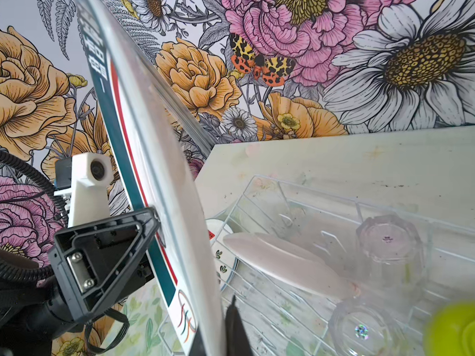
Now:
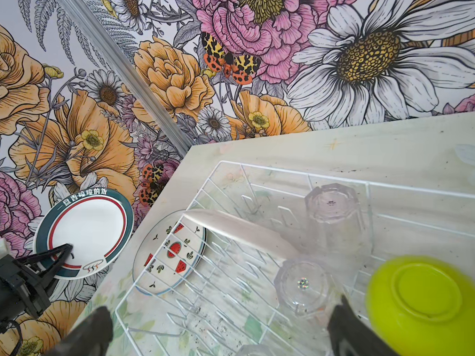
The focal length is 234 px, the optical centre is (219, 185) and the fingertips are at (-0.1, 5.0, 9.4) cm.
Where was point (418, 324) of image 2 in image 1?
out of view
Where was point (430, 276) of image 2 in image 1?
out of view
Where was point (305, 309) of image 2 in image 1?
out of view
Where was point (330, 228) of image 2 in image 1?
[387, 268]
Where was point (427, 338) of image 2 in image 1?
out of view
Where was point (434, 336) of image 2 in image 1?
out of view
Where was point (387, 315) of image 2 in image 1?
out of view
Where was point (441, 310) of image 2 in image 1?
out of view
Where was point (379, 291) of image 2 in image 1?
[444, 341]
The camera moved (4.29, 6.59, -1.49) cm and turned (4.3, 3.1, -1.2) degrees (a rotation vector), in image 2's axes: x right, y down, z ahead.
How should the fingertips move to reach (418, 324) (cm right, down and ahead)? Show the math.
Match in image 1: out of view, so can't triangulate
Depth by eye ≈ 21.9 cm
Right of the camera ≈ 18.7 cm
Down from the camera ≈ 12.2 cm
From the fingertips = (right, down, depth) - fingertips = (18.7, 12.2, 21.9) - (-0.1, 5.0, 9.4) = (18.8, 7.2, 12.5) cm
Between the fingers? no
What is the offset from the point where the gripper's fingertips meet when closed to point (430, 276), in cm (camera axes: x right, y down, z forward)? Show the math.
Match in image 1: out of view, so can't triangulate
Depth by eye ≈ 23.1 cm
Right of the camera ≈ 20.9 cm
Down from the camera ≈ 8.4 cm
From the fingertips = (right, down, depth) - fingertips = (20.9, 8.4, 23.1) - (-0.1, 5.0, 9.4) = (21.0, 3.4, 13.7) cm
Between the fingers? no
